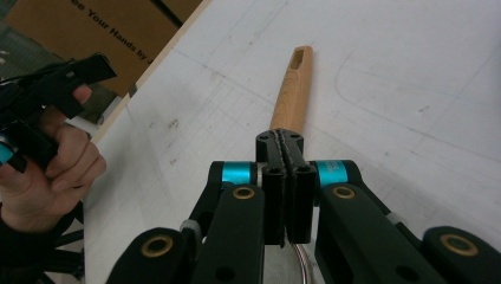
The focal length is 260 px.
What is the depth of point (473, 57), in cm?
13.7
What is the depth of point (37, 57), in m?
2.14
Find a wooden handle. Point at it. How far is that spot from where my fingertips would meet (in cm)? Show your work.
Where the fingertips would meet: at (270, 156), depth ≈ 11.2 cm
Wooden handle: at (294, 89), depth ≈ 18.5 cm
Ahead = object depth − fingertip depth = 18.5 − 11.2 = 7.3 cm
Right of the fingertips ≈ 2.3 cm
Down from the fingertips ≈ -4.4 cm
Total distance = √(ahead² + right² + down²) = √(7.3² + 2.3² + (-4.4)²) = 8.8 cm
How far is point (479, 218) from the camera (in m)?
0.10
